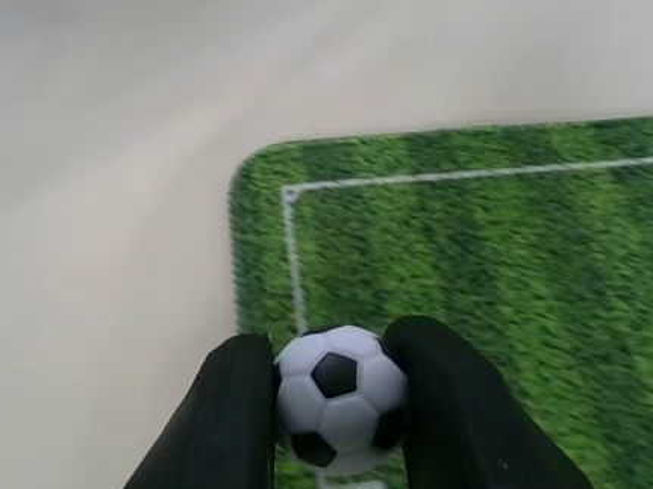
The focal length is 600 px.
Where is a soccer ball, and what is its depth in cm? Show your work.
Location: (340, 406)
Edges: (339, 327), (343, 473)
Apparent size = √((343 - 339)² + (473 - 327)²) = 146 px
Real size ≈ 2.2 cm
Depth = focal length · real size / apparent size = 600 · 2.2 / 146 = 9.0 cm
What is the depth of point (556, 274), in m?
0.132
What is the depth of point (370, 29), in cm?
17.0
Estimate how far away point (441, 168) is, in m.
0.144
